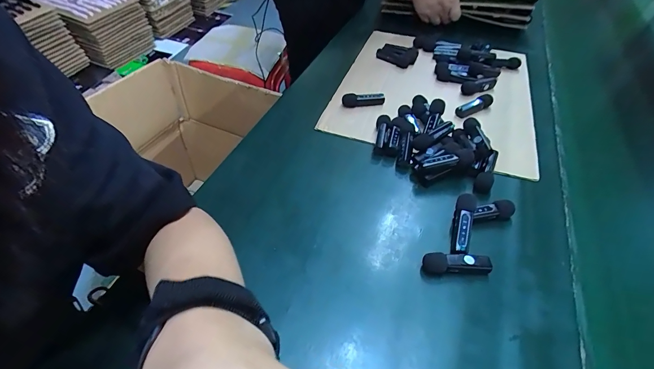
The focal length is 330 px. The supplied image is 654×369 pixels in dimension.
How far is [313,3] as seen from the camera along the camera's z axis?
77.4 centimetres

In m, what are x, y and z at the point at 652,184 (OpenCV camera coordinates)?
(1.311, 0.001, 1.349)

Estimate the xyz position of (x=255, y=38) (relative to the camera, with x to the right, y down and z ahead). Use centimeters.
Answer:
(-24.6, -50.3, 115.2)

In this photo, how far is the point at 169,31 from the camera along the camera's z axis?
2.26 meters

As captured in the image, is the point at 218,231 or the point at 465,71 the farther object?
the point at 465,71

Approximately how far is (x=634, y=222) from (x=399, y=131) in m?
1.60

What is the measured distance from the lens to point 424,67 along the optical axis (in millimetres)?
596

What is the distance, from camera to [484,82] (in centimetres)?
54.0

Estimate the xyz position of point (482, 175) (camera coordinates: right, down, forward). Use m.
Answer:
(0.188, -0.011, 0.406)

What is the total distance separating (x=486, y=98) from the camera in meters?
0.50

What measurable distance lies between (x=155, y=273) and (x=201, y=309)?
138 millimetres

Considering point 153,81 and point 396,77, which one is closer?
point 396,77

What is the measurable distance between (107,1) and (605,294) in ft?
9.78

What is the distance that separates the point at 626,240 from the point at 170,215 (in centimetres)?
181.6

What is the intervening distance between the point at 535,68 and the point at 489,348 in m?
0.53

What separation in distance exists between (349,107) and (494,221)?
0.26 m

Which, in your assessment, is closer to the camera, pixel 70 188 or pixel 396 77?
pixel 70 188

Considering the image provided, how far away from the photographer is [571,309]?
12.06 inches

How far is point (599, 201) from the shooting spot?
59.36 inches

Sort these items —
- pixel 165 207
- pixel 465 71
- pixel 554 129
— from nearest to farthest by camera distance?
1. pixel 165 207
2. pixel 554 129
3. pixel 465 71

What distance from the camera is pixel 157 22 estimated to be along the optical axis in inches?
86.64

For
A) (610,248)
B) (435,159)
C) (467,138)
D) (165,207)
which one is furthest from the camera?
(610,248)

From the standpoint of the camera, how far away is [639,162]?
4.450 ft
